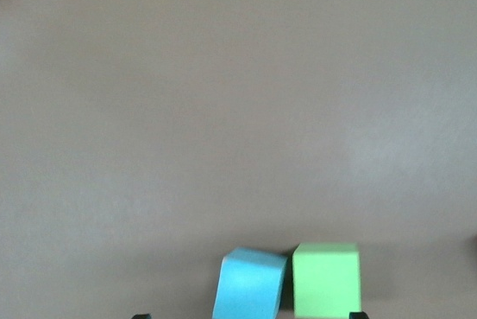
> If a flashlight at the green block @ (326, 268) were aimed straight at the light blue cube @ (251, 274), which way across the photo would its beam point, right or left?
Left
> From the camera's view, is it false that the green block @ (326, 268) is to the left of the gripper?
Yes
